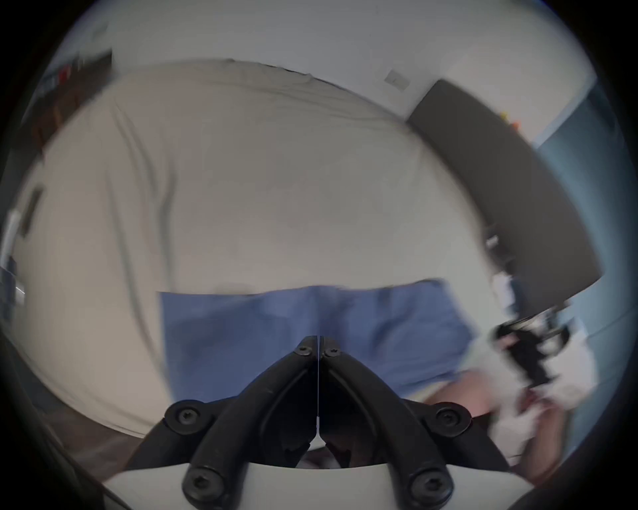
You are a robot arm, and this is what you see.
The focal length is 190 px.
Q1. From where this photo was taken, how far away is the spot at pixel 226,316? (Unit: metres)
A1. 0.198 m

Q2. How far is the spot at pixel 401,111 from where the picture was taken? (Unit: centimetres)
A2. 104.7 cm

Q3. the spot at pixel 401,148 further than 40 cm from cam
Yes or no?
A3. Yes

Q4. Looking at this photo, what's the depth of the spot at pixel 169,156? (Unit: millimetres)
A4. 245 mm

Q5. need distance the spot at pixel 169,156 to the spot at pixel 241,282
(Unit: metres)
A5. 0.283 m

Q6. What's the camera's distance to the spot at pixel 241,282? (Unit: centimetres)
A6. 22.3 cm

